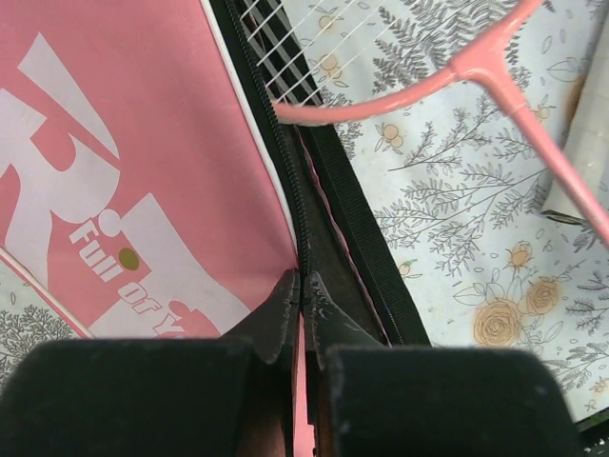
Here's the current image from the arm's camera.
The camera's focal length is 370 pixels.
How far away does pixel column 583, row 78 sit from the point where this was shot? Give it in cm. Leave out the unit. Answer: 26.2
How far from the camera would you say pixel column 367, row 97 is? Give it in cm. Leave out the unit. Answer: 24.0
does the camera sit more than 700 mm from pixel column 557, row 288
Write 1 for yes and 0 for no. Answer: 0
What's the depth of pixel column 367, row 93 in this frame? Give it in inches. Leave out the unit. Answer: 9.4
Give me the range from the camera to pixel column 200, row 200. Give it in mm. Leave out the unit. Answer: 138
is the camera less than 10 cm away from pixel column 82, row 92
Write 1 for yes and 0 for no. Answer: 0
